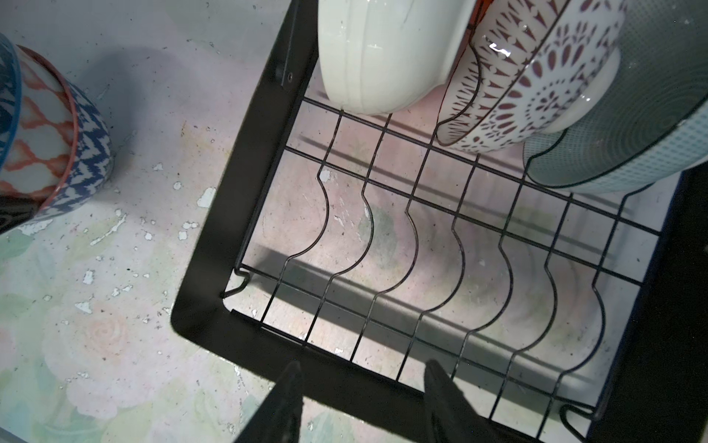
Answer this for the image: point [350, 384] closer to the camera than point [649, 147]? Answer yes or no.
No.
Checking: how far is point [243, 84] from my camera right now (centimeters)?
Along the camera's viewing axis, point [243, 84] is 22.0 cm out.
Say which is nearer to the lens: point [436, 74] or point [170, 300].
Between point [436, 74] and point [170, 300], the lens is nearest to point [436, 74].
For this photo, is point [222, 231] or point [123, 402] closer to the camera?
Between point [222, 231] and point [123, 402], the lens is nearest to point [222, 231].
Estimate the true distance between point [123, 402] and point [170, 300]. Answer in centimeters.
The 3D distance between point [123, 402] and point [170, 300] comes to 9.2 cm.
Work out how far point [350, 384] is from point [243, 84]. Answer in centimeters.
The straight-line distance between point [350, 384] and point [243, 84] is 24.7 cm.
